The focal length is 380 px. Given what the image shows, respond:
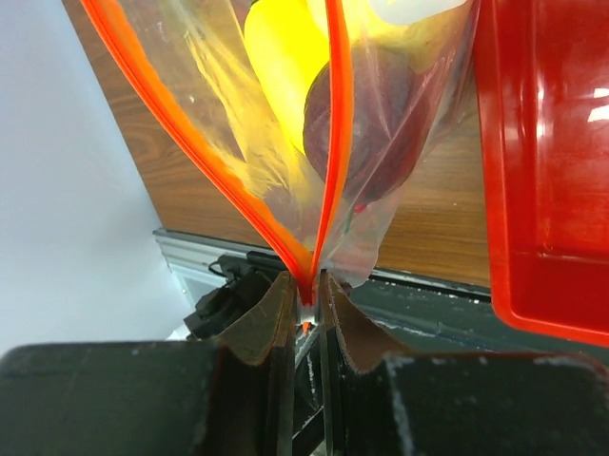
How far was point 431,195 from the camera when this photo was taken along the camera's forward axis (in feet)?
1.145

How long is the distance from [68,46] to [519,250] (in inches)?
26.43

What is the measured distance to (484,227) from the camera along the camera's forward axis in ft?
1.096

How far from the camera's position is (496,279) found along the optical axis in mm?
265

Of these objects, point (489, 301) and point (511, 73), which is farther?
point (489, 301)

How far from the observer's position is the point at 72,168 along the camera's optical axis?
0.594 metres

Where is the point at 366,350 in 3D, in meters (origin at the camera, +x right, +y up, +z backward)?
(0.011, -0.023, -0.073)

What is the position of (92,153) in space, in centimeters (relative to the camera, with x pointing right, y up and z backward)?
(-36.3, 13.4, -61.4)

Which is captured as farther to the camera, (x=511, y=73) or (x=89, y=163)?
(x=89, y=163)

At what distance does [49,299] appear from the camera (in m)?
0.594

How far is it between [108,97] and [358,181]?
1.940 ft

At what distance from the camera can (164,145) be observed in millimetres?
569

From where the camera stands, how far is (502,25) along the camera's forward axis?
20.1cm

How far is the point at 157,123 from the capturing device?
1.805ft

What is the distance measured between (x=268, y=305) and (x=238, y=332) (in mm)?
20

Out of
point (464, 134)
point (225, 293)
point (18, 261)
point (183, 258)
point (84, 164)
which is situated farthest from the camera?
point (183, 258)

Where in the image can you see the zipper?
(335, 123)
